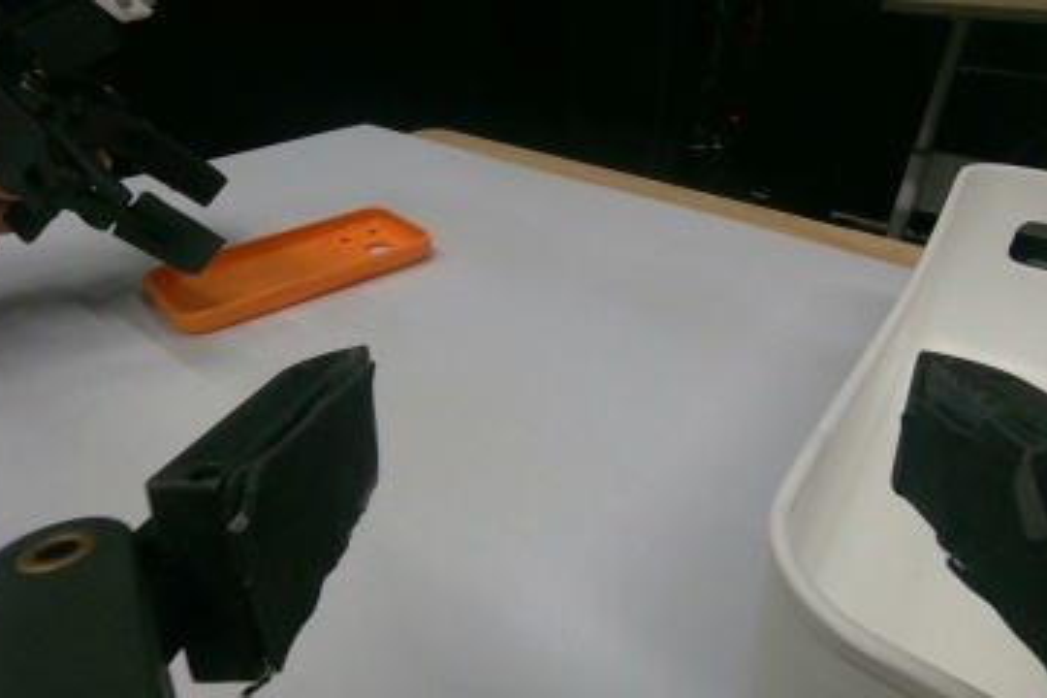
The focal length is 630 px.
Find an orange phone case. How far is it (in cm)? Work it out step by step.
Position in the image: (292, 266)
Endpoints: (157, 306), (423, 230)
Size in the image = sqrt((423 - 157)^2 + (306 - 230)^2) = 277 px
Physical size: about 15.6 cm
Depth = focal length * physical size / size in the image = 630 * 15.6 / 277 = 35.5 cm
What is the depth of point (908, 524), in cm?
22.2
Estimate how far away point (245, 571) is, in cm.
6.2
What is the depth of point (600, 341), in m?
0.324
